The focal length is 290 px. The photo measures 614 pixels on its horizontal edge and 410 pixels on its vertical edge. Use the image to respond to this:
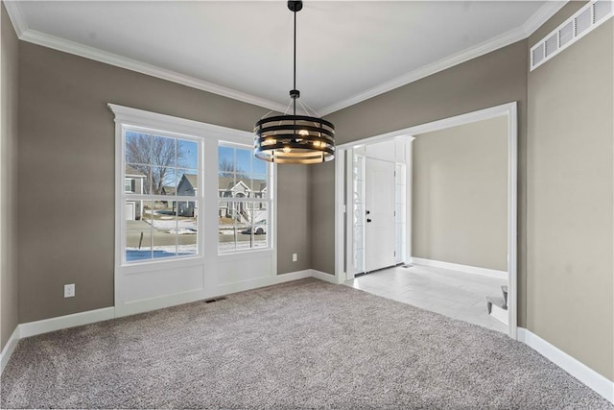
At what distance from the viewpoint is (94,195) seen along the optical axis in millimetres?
3080

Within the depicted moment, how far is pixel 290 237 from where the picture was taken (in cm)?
484

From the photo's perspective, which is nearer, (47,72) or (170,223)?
(47,72)

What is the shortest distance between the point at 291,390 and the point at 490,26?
3.43m

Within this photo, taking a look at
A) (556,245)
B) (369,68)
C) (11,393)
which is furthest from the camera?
(369,68)

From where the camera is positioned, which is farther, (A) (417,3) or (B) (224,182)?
(B) (224,182)

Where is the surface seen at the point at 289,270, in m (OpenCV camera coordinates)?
(-0.29, 1.07, 4.82)

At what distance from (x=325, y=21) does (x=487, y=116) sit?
186 centimetres

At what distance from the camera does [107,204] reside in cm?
316

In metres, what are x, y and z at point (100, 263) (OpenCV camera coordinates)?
(-2.20, 0.62, 3.12)

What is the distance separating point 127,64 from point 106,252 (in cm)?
208

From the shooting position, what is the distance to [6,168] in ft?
7.79

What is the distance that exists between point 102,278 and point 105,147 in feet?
4.62

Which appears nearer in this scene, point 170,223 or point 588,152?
point 588,152

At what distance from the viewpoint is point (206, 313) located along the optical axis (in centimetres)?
337

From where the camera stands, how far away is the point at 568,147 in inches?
88.7

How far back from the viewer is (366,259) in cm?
535

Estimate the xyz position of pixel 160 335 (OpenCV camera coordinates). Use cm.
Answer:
(-139, 124, 279)

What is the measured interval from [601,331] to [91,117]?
4720mm

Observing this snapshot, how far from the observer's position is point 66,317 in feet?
9.62

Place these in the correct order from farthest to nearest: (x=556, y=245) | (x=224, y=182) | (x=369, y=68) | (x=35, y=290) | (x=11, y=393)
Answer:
(x=224, y=182) > (x=369, y=68) > (x=35, y=290) > (x=556, y=245) > (x=11, y=393)

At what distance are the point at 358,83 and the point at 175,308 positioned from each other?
12.0ft

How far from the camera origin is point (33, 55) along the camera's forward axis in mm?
2779
